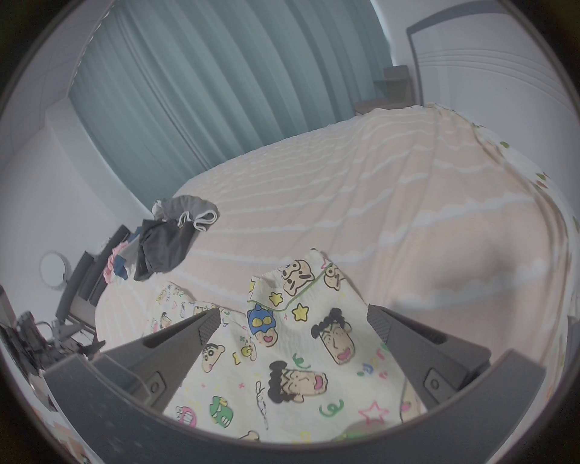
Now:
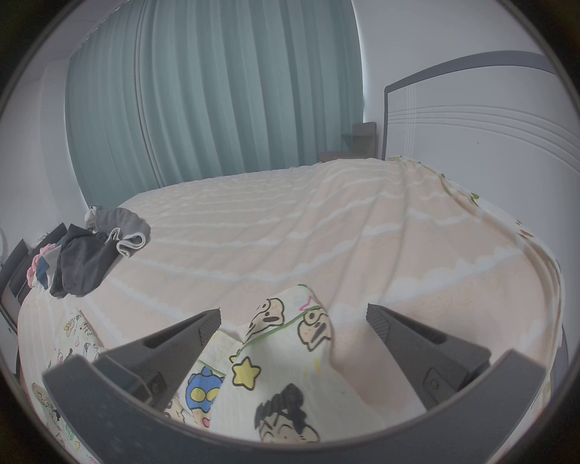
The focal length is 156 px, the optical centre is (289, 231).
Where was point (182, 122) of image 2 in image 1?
[210, 106]
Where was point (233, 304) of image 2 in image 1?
[306, 245]
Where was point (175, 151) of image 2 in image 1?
[212, 134]
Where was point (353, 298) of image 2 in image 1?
[392, 227]
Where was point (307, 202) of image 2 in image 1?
[351, 159]
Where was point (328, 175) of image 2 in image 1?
[367, 132]
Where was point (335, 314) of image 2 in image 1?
[380, 239]
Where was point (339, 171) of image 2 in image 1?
[377, 127]
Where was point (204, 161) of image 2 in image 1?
[242, 136]
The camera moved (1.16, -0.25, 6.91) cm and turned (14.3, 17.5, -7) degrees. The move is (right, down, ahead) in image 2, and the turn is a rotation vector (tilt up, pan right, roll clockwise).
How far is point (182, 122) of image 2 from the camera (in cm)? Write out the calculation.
In image 1: (210, 106)
Lens distortion: too large to triangulate
Estimated depth: about 89.3 cm
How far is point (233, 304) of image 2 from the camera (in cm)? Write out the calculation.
In image 1: (306, 245)
Lens distortion: too large to triangulate
Estimated depth: about 17.5 cm
